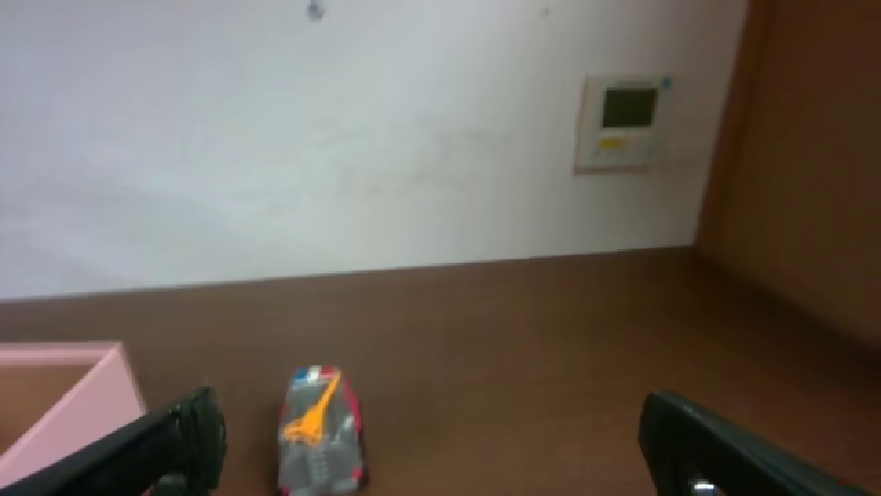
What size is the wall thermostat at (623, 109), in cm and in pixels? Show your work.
Actual span: about 12.6 cm
Opposite edges: (623, 76), (623, 168)
Apparent span = 168 - 76 = 92 px
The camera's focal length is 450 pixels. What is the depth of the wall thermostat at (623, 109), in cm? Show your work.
Depth = focal length * actual span / apparent span = 450 * 12.6 / 92 = 61.6 cm
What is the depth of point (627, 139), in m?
0.63
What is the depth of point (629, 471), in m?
0.33
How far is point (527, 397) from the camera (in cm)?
40.6
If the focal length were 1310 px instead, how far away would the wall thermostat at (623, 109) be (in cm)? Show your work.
Depth = focal length * actual span / apparent span = 1310 * 12.6 / 92 = 179.4 cm
